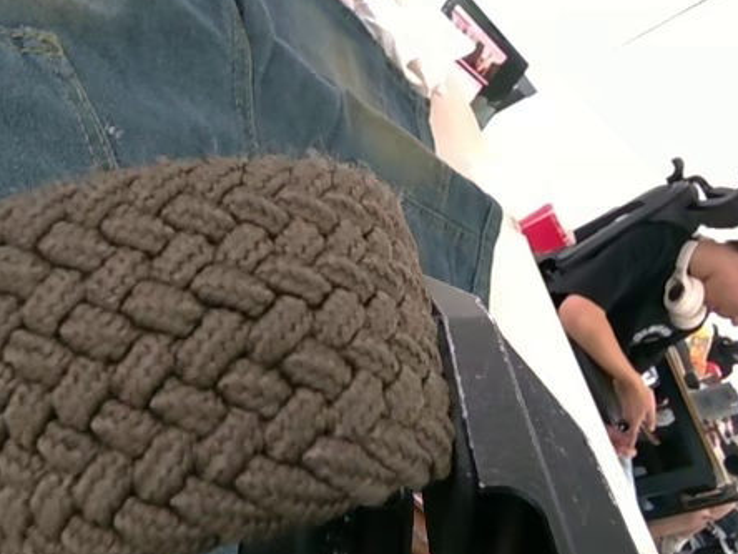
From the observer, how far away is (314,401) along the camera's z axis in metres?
0.056

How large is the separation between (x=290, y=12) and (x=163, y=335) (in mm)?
398

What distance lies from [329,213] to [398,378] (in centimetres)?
1.7

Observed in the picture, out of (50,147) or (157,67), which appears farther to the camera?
(157,67)

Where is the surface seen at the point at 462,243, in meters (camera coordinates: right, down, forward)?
(0.069, -0.025, 0.482)

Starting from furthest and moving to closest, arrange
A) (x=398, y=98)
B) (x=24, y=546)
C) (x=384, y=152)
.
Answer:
1. (x=398, y=98)
2. (x=384, y=152)
3. (x=24, y=546)

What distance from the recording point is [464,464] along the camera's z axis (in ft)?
0.202

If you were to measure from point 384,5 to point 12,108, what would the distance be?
40.2 cm

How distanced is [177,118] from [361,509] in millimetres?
229

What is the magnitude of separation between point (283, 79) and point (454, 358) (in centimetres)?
29.6

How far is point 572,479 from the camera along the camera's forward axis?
6.2cm

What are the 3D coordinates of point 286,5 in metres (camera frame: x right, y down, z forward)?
(-0.053, -0.175, 0.412)

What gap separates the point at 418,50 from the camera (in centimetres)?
58.7

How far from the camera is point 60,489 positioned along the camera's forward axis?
5.3 centimetres

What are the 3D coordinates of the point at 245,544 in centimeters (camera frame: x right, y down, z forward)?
(-1.2, 2.5, 6.1)

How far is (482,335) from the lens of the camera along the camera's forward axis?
7.5 cm

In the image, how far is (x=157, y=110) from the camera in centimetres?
25.1

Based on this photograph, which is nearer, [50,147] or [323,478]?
[323,478]

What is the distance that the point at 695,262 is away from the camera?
140.0 cm

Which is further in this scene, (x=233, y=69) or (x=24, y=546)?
(x=233, y=69)

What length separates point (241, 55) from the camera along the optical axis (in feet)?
1.035

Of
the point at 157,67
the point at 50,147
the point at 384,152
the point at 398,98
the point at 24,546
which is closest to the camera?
the point at 24,546
